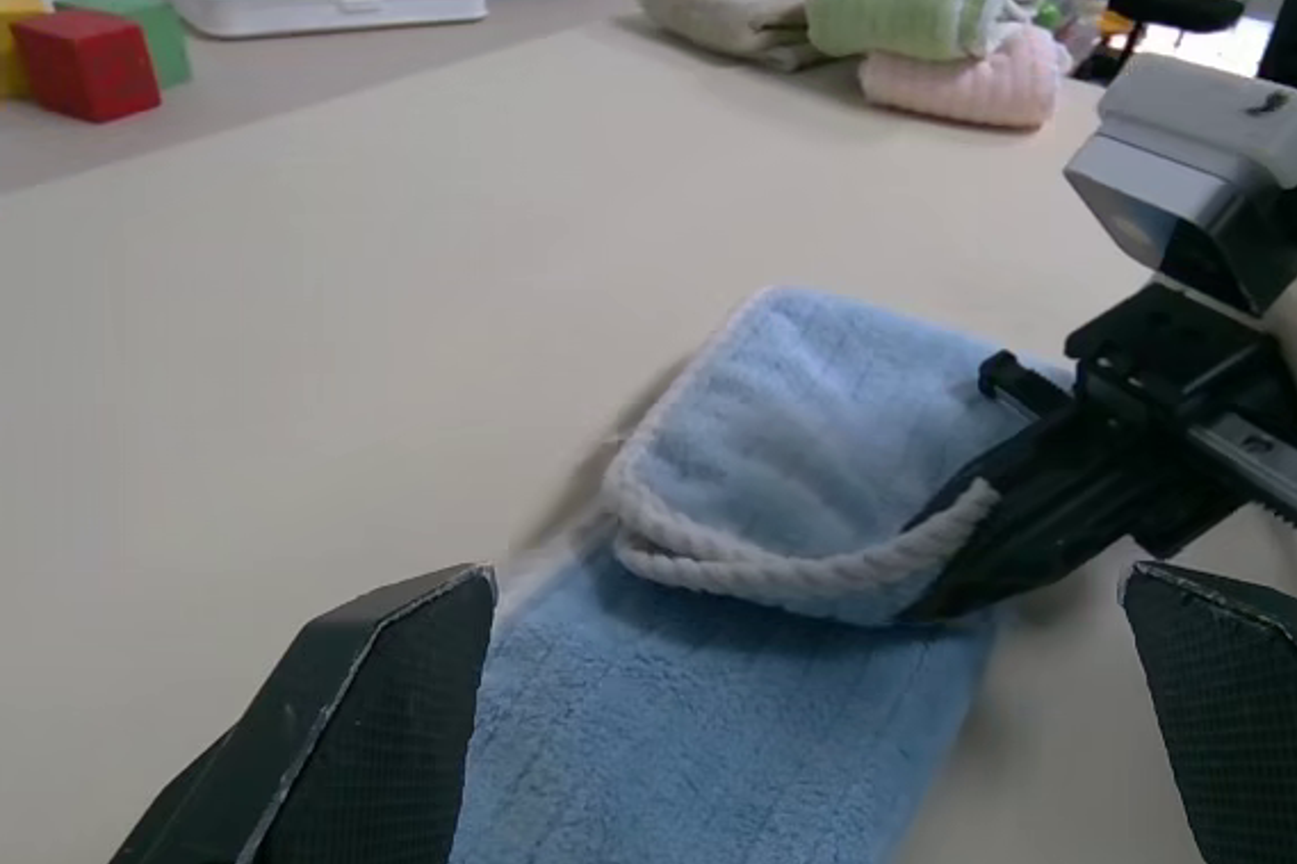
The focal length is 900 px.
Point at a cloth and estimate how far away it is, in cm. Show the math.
Location: (933, 12)
Opposite edges: (808, 13), (1036, 13)
Span in pixels = 1036 - 808 = 228 px
Real span ≈ 14.5 cm
Depth = focal length · real span / span in pixels = 900 · 14.5 / 228 = 57.2 cm
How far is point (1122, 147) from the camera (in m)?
0.196
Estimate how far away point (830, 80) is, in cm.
63.0
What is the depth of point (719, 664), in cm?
20.7
